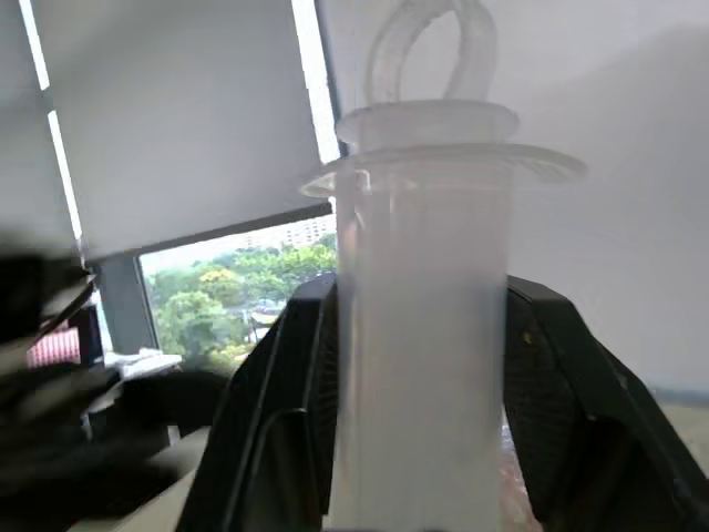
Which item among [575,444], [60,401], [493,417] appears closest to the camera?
[575,444]

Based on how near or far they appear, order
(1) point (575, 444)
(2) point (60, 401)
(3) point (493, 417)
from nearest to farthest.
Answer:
(1) point (575, 444) → (3) point (493, 417) → (2) point (60, 401)

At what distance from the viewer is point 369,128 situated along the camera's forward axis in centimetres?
8.6

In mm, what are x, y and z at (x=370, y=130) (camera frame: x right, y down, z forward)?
(4, -26, 85)

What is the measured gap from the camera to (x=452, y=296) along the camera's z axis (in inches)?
3.20

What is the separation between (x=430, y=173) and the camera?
3.06 inches

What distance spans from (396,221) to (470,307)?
0.02 m

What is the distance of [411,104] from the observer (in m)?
0.08

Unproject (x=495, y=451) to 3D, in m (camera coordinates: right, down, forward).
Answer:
(0.029, 0.037, 0.086)

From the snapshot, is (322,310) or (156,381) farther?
(156,381)

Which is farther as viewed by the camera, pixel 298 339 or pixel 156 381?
pixel 156 381

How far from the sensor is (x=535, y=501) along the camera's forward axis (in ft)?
0.23

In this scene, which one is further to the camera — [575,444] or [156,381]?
[156,381]

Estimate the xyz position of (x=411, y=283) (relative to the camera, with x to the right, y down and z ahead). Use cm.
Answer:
(1.2, 0.3, 8.2)

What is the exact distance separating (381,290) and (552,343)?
0.101 feet

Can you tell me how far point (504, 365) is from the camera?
83mm

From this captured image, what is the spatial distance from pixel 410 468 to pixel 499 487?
0.060 ft

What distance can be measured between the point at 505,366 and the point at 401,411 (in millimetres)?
22

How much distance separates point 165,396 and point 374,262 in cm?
13.2

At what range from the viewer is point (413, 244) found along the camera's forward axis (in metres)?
0.08

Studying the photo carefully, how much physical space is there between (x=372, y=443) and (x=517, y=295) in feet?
0.13

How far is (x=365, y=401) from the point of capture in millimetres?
88

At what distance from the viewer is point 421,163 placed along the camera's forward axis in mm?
77
